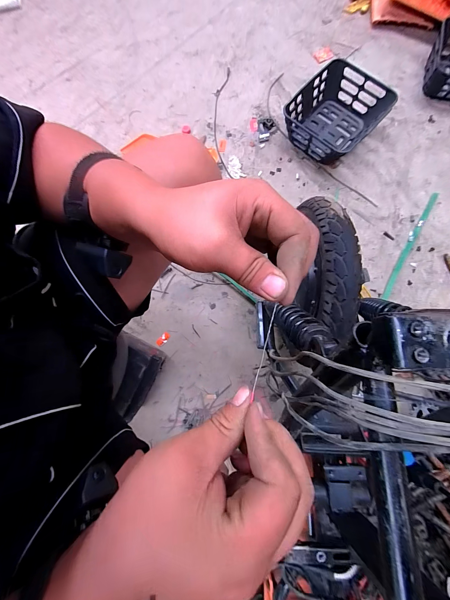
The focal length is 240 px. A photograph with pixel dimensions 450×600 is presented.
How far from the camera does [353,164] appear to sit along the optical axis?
36.78 inches

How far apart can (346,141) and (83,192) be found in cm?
108.4

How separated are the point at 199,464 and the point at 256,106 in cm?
122.6

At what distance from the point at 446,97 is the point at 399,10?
0.502 meters

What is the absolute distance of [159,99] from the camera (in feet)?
3.092

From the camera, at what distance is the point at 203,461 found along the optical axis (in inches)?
5.48

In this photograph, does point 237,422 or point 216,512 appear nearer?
point 216,512

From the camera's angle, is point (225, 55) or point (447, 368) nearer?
point (447, 368)

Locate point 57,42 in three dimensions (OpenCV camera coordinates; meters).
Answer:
(-0.750, -1.146, 0.982)

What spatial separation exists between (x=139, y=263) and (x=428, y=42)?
163.8 centimetres

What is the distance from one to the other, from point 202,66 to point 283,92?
38.8 cm

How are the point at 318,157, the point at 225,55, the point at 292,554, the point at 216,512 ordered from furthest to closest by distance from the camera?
the point at 225,55 → the point at 318,157 → the point at 292,554 → the point at 216,512

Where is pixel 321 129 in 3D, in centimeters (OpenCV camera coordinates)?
(37.2, -67.1, 93.2)

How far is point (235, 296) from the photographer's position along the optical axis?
82.1cm

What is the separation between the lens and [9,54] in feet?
3.271

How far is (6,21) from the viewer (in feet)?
3.235

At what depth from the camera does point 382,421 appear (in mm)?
161

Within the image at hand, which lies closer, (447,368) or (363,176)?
(447,368)

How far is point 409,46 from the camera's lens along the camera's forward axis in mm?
1066

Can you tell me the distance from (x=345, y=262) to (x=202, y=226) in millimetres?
343

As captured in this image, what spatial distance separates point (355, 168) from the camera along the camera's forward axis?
930 mm

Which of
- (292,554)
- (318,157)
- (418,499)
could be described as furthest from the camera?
(318,157)

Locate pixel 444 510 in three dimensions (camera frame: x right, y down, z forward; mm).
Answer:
(592, 567, 706)
